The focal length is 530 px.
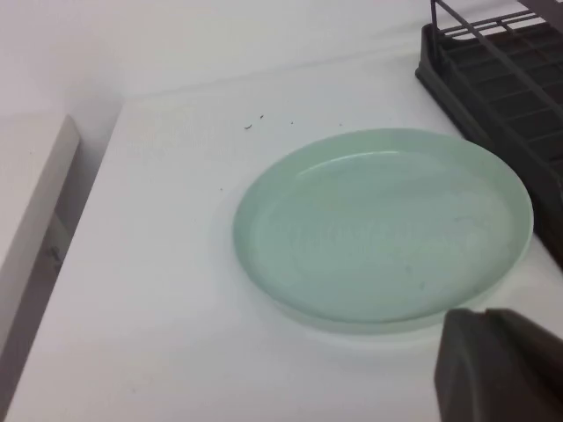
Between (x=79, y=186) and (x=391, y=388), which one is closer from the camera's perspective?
(x=391, y=388)

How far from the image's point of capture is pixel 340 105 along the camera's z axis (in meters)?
0.496

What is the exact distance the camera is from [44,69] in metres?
0.537

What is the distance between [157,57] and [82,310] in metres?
0.287

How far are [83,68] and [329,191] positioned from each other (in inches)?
11.80

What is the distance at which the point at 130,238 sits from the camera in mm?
407

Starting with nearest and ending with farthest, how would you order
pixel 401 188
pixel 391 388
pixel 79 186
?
pixel 391 388, pixel 401 188, pixel 79 186

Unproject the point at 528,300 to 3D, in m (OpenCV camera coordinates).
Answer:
(0.142, 0.047, 0.303)

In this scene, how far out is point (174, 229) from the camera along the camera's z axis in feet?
1.331

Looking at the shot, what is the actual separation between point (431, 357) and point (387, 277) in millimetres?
63

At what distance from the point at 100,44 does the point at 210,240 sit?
26.3cm

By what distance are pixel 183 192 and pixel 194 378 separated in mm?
180

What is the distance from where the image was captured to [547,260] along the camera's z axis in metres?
0.319

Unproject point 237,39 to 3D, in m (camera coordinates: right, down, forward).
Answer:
(-0.040, -0.179, 0.533)

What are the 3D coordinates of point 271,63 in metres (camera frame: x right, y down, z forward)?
(-0.007, -0.161, 0.553)

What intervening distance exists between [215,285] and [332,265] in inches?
3.11

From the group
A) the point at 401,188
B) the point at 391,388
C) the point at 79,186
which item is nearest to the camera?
the point at 391,388

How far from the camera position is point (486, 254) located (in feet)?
1.081

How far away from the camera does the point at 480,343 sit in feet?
0.305

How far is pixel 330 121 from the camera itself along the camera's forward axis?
0.479 m

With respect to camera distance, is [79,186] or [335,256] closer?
[335,256]

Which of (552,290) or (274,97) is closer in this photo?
(552,290)

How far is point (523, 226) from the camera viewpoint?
0.330 metres
